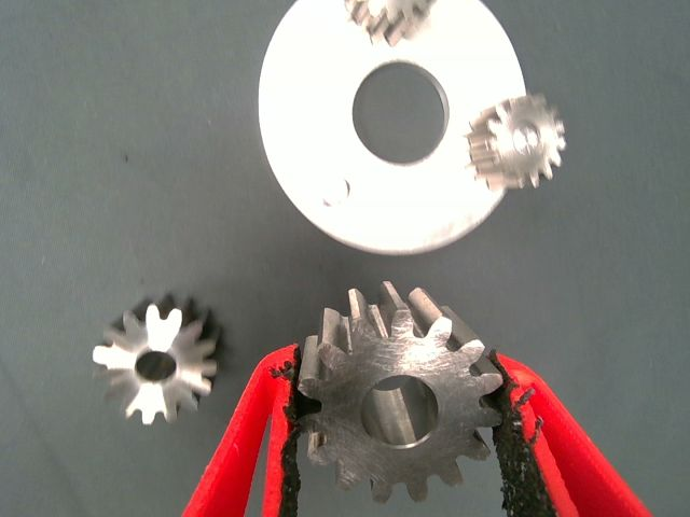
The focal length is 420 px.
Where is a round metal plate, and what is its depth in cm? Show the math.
Position in the image: (323, 129)
Edge pixels: (391, 47), (391, 254)
Size in pixels = 254 − 47 = 207 px
Real size ≈ 10.2 cm
Distance from the camera = focal length × real size / size in pixels = 420 × 10.2 / 207 = 20.7 cm
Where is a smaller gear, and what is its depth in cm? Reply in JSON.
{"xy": [396, 404], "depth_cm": 9.6}
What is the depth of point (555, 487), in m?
0.066
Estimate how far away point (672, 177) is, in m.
0.261
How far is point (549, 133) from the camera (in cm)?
19.8
